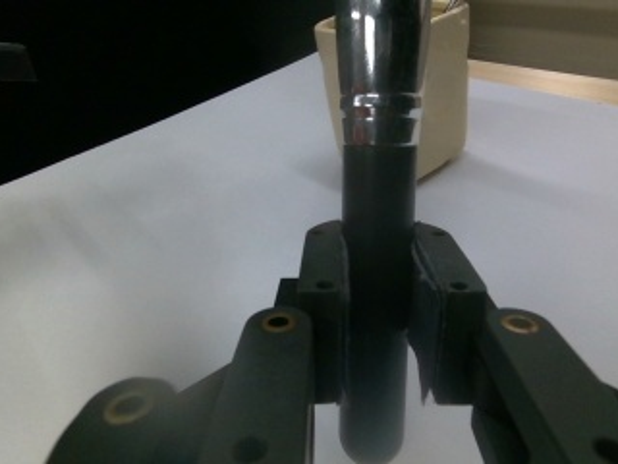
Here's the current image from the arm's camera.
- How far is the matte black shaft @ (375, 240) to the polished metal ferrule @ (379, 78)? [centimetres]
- 2.8 centimetres
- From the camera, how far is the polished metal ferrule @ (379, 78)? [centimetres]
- 7.0 centimetres
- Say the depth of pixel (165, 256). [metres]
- 0.304 metres
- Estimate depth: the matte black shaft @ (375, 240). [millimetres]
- 77 millimetres
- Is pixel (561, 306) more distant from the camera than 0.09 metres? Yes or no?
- yes
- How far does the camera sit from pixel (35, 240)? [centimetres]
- 36.1 centimetres
